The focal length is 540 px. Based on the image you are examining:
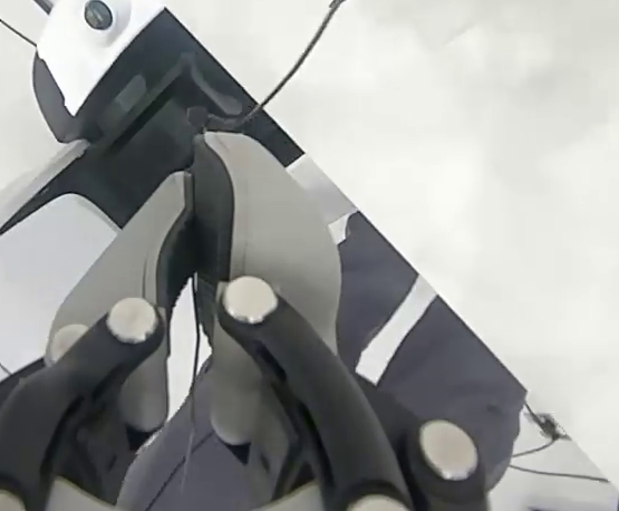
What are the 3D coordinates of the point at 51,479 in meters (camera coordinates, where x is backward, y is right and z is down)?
(-0.066, -0.031, 0.028)

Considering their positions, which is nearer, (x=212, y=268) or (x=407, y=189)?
(x=212, y=268)

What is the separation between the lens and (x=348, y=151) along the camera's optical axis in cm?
28.2

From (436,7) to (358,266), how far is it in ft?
2.793

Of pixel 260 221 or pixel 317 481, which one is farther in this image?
pixel 260 221

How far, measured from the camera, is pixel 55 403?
0.236 ft

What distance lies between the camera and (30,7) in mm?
1231

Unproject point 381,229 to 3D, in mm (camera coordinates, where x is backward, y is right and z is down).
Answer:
(-324, 44, -17)

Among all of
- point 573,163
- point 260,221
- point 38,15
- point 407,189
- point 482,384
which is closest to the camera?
point 260,221

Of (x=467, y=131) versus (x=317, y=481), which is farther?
(x=467, y=131)

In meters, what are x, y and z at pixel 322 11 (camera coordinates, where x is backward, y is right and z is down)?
(-0.224, 0.010, -0.104)

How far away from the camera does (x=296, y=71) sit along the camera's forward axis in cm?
25.4

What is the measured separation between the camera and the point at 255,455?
92mm

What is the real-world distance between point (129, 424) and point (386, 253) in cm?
102.8

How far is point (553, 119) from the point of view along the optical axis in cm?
22.8

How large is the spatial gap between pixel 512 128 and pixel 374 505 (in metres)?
0.204

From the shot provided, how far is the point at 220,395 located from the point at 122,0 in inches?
28.09

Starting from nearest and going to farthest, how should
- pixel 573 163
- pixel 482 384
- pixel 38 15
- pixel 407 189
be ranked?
pixel 573 163
pixel 407 189
pixel 482 384
pixel 38 15

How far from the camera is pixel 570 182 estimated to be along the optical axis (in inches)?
9.81

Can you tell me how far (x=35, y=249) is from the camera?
479 millimetres

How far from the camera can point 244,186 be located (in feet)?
0.346

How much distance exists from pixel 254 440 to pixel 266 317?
2.1cm

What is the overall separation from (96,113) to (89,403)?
36.51 inches
